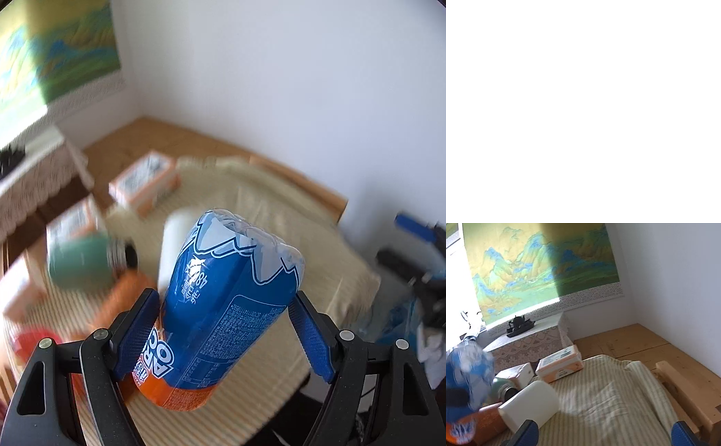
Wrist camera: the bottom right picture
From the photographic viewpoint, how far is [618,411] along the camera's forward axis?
263 millimetres

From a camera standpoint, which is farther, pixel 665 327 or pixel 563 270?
pixel 563 270

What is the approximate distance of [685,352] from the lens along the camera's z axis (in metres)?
0.993

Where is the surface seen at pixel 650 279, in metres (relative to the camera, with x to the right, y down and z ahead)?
(0.473, -0.421, 1.212)

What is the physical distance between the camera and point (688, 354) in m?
0.960

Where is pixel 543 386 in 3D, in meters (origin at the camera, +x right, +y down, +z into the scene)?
(-0.073, 0.091, 0.308)

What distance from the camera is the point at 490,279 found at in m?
1.572

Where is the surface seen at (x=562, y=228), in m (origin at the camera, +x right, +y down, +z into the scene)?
(-0.220, -1.030, 1.494)

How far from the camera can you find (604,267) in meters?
1.635

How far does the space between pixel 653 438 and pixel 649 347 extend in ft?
3.509

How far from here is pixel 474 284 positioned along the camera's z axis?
5.125 feet

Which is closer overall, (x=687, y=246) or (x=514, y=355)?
(x=687, y=246)

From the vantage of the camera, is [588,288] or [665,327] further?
[588,288]

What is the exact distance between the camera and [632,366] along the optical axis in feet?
1.377

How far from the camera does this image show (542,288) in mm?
1654

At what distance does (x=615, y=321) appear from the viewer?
178.0 cm

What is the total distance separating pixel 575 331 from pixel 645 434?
1590mm

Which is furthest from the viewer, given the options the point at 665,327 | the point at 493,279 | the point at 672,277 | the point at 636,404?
the point at 493,279

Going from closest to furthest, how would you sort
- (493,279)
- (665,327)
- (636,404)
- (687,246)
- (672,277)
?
1. (636,404)
2. (687,246)
3. (672,277)
4. (665,327)
5. (493,279)

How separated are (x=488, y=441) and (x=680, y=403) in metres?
0.394

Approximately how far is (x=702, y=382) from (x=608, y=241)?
4.783 ft

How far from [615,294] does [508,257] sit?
1120mm

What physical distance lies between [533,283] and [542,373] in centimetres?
139.3
